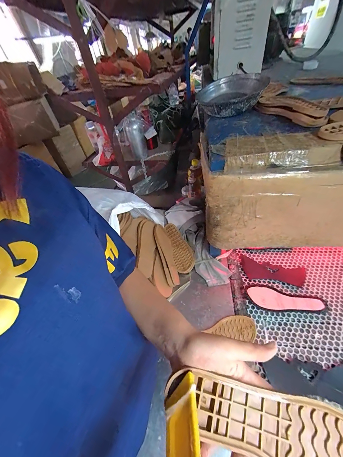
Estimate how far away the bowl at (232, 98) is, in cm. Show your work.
Opposite edges: (197, 105), (270, 79)
Actual size ~ 25.6 cm
Size in pixels = sqrt((270 - 197)**2 + (105 - 79)**2) = 77 px
Focal length ~ 190 px
Depth = focal length * actual size / size in pixels = 190 * 25.6 / 77 = 63.2 cm
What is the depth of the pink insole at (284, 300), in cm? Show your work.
Opposite edges: (246, 293), (325, 309)
Actual size ~ 24.9 cm
Size in pixels = sqrt((325 - 246)**2 + (309 - 293)**2) = 81 px
Depth = focal length * actual size / size in pixels = 190 * 24.9 / 81 = 58.4 cm
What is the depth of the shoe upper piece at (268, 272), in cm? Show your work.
Opposite edges: (241, 264), (305, 278)
Actual size ~ 23.8 cm
Size in pixels = sqrt((305 - 241)**2 + (278 - 264)**2) = 66 px
Depth = focal length * actual size / size in pixels = 190 * 23.8 / 66 = 68.5 cm
